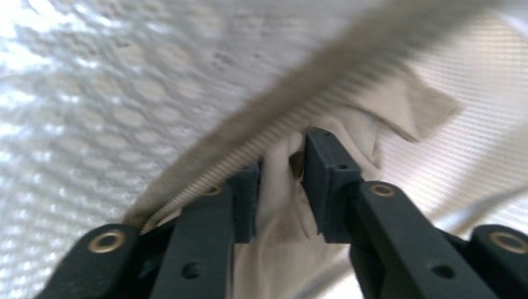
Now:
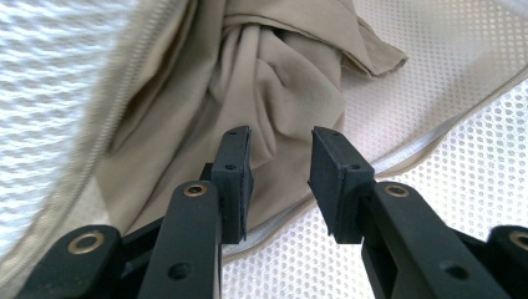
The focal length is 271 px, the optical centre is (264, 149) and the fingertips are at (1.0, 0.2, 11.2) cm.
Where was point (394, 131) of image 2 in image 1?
[429, 195]
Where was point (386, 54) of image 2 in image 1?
[433, 105]
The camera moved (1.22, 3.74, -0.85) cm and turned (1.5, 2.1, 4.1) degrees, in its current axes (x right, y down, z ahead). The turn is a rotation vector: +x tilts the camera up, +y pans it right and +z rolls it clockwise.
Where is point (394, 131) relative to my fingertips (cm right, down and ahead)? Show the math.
In image 1: (429, 195)
Lens distortion: small
With the camera's turn undone = (429, 195) rotated by (-1.5, -2.1, -4.1) degrees = (419, 190)
Parallax in y = 190 - 131 = 59 px
Pixels from centre = 190 - 149 = 41 px
Depth = (focal length · move down - pixels from centre · move ahead) / parallax = (271 · 3.74 - 41 · (-0.85)) / 59 = (1013.54 - (-34.85)) / 59 = 1048.39 / 59 = 17.8 cm
Right of the camera = (x - centre x) · depth / focal length = (394 - 264) · 17.8 / 271 = 8.5 cm
Down from the camera = (y - centre y) · depth / focal length = (131 - 149) · 17.8 / 271 = -1.2 cm
Offset = (right, down, depth) - fingertips = (8.5, -1.2, 17.8) - (1.0, 0.2, 11.2) = (7.5, -1.4, 6.6) cm
Between the fingers? no
